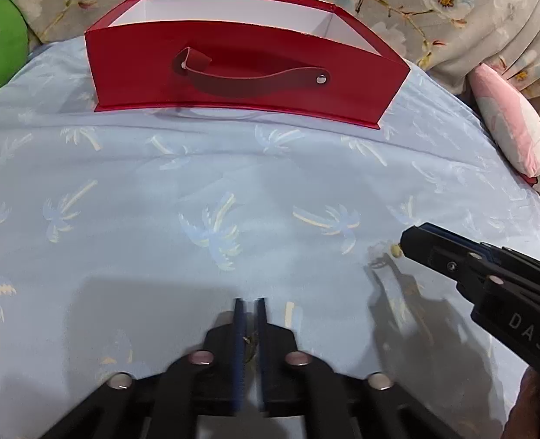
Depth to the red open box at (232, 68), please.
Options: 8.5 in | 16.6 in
8.5 in

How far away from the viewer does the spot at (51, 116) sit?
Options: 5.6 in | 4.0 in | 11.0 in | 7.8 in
7.8 in

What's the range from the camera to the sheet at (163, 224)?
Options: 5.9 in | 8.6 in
5.9 in

